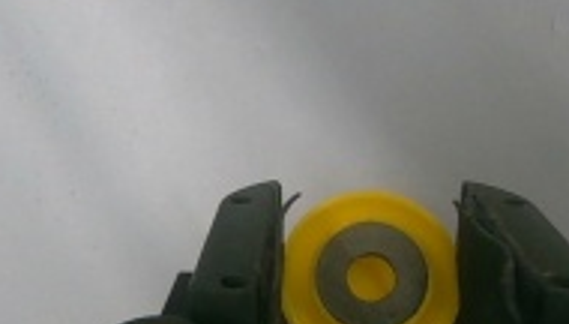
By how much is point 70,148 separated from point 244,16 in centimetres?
4.9

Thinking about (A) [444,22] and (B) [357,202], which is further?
(A) [444,22]

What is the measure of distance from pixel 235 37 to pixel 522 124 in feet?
0.219

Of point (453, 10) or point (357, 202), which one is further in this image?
point (453, 10)

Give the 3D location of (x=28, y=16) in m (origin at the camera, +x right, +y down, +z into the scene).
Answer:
(-0.060, -0.034, 0.161)

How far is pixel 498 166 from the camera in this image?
13.6cm

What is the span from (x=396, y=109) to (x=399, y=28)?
0.062ft

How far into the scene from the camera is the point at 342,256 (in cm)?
9.0

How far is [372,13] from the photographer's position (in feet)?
0.490

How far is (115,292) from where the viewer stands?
14.0cm

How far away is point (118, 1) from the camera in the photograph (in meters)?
0.159

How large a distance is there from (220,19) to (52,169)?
2.01 inches

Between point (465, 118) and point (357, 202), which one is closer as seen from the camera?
point (357, 202)

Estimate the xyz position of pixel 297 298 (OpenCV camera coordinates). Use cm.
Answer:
(0.2, 1.9, 8.8)

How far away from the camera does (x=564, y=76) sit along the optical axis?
139mm

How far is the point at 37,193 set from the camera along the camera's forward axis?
148 millimetres

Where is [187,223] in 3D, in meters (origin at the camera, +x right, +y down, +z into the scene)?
(-0.021, 0.013, 0.142)

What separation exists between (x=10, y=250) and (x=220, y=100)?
0.057 meters

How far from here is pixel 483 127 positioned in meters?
0.138

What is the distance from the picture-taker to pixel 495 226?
8.3 cm
